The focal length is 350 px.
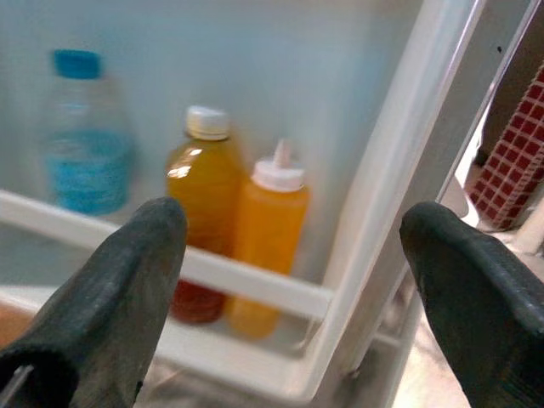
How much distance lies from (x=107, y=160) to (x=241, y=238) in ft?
0.399

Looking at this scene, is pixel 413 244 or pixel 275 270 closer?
pixel 413 244

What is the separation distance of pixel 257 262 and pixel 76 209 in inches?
5.97

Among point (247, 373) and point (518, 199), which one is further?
point (518, 199)

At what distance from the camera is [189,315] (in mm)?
303

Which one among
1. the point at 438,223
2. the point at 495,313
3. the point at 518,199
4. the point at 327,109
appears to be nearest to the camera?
the point at 495,313

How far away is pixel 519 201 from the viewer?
1.172 meters

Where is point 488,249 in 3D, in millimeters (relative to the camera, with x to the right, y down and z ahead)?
(44, 10, 70)

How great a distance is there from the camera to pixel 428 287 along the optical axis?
85 millimetres

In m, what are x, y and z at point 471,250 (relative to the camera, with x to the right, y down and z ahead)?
(0.042, 0.010, 0.071)

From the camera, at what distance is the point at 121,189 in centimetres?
28.6

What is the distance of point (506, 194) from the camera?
120.9 cm

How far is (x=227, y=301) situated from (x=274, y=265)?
0.067 meters

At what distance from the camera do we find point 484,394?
0.065m

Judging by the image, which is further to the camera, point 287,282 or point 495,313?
point 287,282

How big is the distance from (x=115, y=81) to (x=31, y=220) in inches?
5.08

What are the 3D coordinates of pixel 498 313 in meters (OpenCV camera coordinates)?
(0.041, 0.020, 0.061)

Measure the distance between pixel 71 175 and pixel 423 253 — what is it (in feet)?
0.872

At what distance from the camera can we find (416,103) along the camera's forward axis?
162mm

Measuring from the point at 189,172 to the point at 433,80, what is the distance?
16.7 centimetres

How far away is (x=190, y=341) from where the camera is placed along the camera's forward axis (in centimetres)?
30.2

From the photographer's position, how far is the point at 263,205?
25.1 centimetres

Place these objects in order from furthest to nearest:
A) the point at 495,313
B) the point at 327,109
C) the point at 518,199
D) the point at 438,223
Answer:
the point at 518,199
the point at 327,109
the point at 438,223
the point at 495,313
